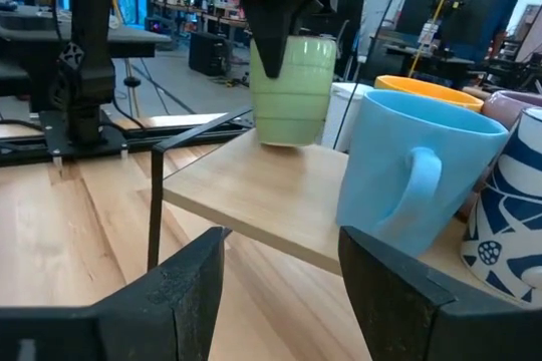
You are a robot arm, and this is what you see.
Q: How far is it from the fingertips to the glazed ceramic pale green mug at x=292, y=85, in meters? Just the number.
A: 0.221
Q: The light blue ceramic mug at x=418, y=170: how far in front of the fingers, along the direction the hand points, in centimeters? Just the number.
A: 6.0
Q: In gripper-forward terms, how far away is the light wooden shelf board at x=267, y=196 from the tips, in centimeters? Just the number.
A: 15.8
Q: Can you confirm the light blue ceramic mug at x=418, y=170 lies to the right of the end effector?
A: Yes.
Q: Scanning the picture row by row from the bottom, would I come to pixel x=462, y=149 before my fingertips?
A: No.
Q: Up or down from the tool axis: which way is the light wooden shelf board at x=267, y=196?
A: down
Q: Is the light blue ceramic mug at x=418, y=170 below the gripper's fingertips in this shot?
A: No.
